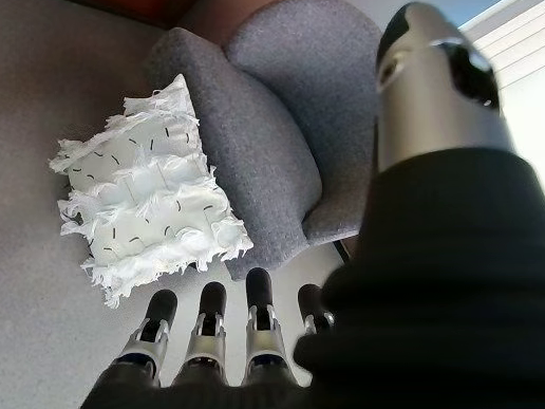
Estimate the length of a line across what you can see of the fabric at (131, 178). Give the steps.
True size: about 37.0 cm
Edges: (107, 120), (171, 272)
Apparent size = sqrt((171 - 107)^2 + (272 - 120)^2) = 165 px
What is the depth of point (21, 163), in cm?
74.8
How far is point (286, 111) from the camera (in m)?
1.126
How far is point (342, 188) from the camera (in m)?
1.015
